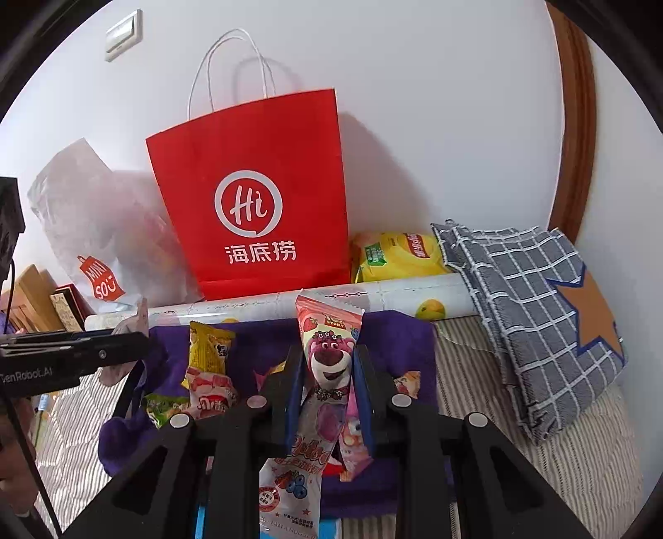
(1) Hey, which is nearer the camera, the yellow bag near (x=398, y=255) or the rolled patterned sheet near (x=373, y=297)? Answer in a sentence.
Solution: Looking at the yellow bag near (x=398, y=255) and the rolled patterned sheet near (x=373, y=297), the camera sits closer to the rolled patterned sheet.
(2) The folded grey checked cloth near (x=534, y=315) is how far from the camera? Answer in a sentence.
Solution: From where the picture was taken, the folded grey checked cloth near (x=534, y=315) is about 9.5 in away.
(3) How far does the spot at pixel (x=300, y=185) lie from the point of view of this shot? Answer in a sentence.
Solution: The spot at pixel (x=300, y=185) lies at roughly 10.0 in from the camera.
